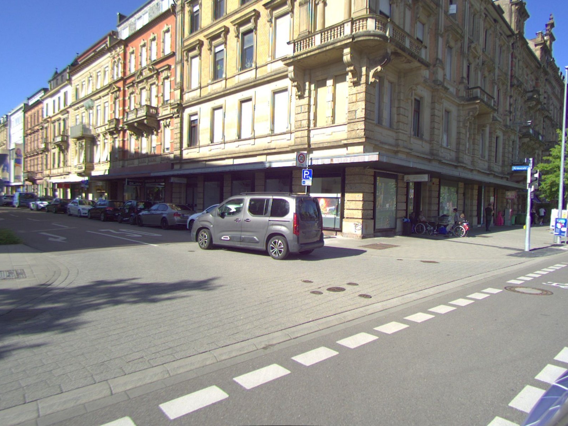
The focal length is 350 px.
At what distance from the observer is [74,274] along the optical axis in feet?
23.4

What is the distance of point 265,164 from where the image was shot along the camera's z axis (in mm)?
17239

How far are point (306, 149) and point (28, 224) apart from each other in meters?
16.4

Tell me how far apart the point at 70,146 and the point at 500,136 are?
152 ft

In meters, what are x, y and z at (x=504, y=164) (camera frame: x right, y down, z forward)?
(19.31, -4.05, 30.97)

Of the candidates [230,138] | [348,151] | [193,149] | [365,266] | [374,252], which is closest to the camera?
[365,266]

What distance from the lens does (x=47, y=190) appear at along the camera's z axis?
50.5 meters

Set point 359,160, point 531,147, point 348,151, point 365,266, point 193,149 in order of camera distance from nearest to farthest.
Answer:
point 365,266
point 359,160
point 348,151
point 193,149
point 531,147

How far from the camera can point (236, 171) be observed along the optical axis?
19.8 meters

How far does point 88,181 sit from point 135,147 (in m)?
10.9

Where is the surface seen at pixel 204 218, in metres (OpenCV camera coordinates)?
(-2.53, 0.18, 11.22)

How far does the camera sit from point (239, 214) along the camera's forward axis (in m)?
10.4

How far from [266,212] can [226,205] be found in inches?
60.3

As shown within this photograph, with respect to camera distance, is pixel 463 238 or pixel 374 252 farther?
pixel 463 238

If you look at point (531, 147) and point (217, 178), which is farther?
point (531, 147)

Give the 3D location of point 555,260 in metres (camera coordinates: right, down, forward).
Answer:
(8.49, 1.44, 11.11)

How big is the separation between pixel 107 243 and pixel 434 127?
59.2 ft

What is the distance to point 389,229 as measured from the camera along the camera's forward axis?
57.6ft

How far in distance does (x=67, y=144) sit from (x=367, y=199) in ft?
136

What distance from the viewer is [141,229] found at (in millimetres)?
17772

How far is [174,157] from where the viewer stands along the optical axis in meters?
26.3

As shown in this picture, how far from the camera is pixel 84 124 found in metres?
36.7

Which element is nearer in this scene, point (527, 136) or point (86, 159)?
point (527, 136)
